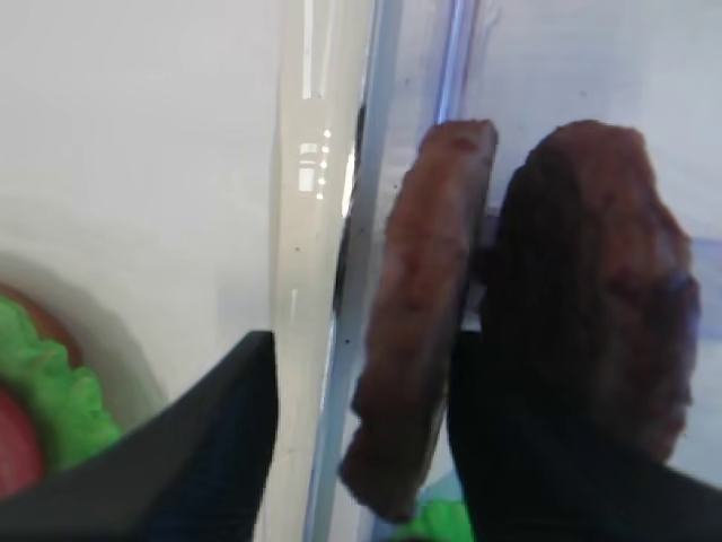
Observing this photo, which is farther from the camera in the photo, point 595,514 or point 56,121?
point 56,121

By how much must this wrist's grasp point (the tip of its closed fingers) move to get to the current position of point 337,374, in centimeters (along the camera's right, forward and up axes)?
(-0.9, 6.9, -1.7)

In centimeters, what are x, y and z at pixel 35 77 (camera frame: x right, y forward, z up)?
(-9.9, 16.8, 5.3)

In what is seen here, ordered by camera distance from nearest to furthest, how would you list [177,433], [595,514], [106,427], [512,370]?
[595,514]
[177,433]
[512,370]
[106,427]

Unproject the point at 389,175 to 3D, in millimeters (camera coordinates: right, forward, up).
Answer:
(8, 177, 25)

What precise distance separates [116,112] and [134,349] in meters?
0.077

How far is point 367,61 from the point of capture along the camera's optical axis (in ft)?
0.553

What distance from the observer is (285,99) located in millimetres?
170

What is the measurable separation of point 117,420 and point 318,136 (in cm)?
12.0

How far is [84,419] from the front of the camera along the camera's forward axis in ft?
0.545

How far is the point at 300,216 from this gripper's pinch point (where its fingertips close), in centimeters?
7.0

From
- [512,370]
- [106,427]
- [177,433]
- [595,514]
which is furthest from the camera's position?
[106,427]

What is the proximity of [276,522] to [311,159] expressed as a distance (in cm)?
13.2

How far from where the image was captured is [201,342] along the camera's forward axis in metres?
0.186

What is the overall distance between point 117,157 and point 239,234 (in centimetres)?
4.4

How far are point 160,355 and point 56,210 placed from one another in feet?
0.187

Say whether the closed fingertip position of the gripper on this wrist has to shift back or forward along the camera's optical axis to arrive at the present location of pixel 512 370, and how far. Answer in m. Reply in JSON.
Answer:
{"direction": "back", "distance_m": 0.024}

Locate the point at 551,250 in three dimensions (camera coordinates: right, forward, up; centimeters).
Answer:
(3.9, 11.6, 0.1)

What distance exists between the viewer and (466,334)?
0.115 meters

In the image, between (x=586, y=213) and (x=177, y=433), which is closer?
(x=177, y=433)

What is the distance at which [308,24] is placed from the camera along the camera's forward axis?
165mm

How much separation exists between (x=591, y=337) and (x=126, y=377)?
6.10 inches

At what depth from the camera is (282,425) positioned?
194mm

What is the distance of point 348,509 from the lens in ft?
0.664

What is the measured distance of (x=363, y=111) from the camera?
17.2 cm

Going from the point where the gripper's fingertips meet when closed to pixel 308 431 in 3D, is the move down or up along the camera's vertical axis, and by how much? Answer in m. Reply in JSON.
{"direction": "down", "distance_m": 0.038}

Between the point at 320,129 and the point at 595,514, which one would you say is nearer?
the point at 595,514
